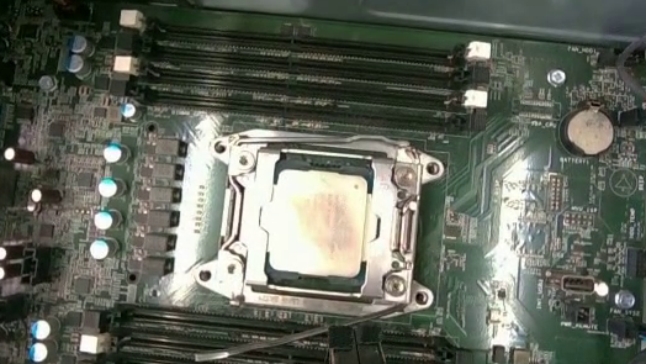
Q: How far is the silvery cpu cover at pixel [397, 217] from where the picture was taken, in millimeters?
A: about 207 millimetres
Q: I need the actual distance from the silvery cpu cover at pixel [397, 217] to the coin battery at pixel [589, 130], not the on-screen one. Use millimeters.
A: about 91 millimetres
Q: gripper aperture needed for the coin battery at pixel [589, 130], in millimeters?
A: about 23 millimetres
